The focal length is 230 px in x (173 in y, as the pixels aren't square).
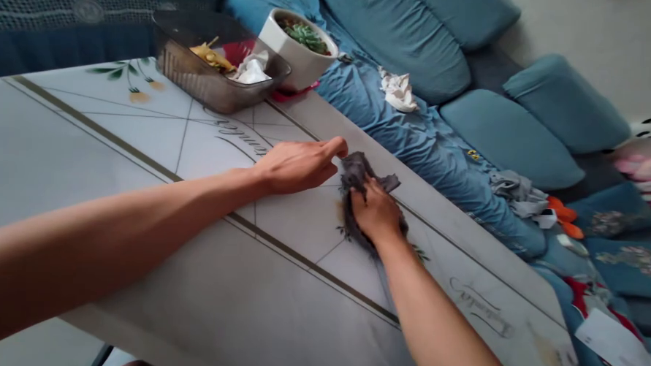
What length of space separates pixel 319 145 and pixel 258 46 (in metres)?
0.266

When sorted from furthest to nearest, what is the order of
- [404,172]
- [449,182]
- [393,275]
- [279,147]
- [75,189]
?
[449,182]
[404,172]
[393,275]
[279,147]
[75,189]

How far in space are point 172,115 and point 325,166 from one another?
8.93 inches

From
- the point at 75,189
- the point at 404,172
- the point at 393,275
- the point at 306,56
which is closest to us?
the point at 75,189

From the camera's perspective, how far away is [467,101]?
4.136 ft

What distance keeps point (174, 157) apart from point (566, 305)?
58.46 inches

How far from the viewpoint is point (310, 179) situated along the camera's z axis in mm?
282

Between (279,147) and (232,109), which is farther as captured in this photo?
(232,109)

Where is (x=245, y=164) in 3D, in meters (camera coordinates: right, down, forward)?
(-0.115, -0.035, 0.315)

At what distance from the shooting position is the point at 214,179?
0.771ft

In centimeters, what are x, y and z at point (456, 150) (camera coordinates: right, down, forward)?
(57.1, -19.0, 110.6)

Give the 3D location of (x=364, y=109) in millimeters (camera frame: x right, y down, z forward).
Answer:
(130, -336, 831)

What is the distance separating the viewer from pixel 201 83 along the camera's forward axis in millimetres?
284

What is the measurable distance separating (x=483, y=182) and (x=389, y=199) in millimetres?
928

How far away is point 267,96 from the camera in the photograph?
39.8 cm

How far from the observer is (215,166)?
287mm

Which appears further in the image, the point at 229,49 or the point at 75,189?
the point at 229,49

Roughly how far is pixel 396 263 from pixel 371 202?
122 millimetres

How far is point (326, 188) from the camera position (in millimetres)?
402

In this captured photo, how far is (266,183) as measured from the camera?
26.2 cm

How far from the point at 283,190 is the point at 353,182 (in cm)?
16.1

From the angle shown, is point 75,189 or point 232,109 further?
point 232,109

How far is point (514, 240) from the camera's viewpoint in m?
1.135
